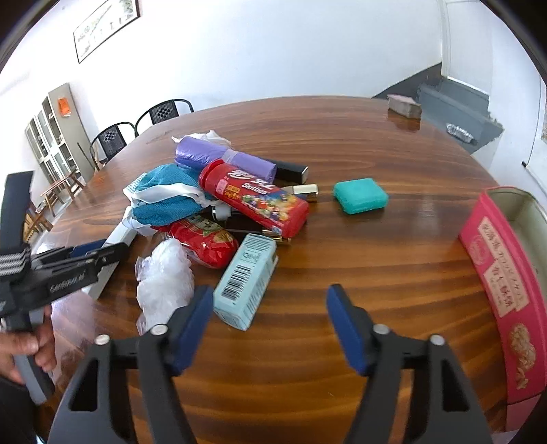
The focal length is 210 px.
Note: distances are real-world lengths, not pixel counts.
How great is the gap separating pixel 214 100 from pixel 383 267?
80.36 inches

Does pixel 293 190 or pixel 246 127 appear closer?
pixel 293 190

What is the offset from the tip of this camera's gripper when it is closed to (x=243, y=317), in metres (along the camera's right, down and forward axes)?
(-0.017, 0.015, -0.006)

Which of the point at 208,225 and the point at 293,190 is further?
the point at 293,190

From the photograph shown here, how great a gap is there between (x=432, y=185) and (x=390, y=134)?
17.9cm

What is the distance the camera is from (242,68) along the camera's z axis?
4.550ft

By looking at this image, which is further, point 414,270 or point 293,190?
point 293,190

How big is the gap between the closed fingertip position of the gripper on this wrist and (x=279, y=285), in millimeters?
28

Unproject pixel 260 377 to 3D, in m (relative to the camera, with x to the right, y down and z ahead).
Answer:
(-0.006, 0.091, 0.110)

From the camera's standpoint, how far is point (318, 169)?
259 millimetres

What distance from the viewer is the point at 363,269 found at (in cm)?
15.4

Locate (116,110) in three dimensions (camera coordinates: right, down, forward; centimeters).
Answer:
(-179.8, -145.5, 166.6)

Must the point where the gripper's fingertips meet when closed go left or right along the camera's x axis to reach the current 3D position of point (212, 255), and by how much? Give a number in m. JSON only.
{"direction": "left", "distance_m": 0.043}

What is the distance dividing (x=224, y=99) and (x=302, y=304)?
2.004 m

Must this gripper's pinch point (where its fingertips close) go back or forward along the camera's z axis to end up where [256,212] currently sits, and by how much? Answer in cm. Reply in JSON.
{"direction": "forward", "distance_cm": 2.0}

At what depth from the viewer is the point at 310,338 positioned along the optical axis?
0.125 meters

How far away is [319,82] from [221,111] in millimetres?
1344

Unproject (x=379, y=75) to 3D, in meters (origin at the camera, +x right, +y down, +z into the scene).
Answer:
(0.933, -1.345, 1.225)

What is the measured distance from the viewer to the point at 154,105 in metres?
1.662

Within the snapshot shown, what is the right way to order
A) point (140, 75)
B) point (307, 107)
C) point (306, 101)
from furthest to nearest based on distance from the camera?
point (140, 75)
point (306, 101)
point (307, 107)

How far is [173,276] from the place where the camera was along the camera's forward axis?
13.1 centimetres

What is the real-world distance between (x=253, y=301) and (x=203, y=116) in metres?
0.625

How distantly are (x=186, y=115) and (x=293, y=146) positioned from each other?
55.5cm

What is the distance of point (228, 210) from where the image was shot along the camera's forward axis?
191 mm

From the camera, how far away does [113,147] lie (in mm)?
1680

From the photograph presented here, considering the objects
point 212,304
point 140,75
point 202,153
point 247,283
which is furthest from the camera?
point 140,75

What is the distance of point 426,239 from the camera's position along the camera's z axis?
0.532ft
